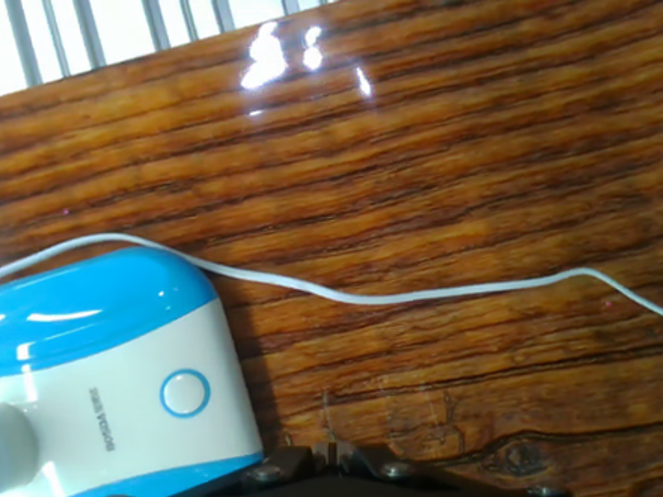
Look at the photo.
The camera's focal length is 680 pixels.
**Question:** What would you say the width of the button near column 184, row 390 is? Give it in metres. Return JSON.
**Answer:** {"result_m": 0.024}

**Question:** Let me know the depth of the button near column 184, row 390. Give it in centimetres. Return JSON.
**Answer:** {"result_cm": 36.5}

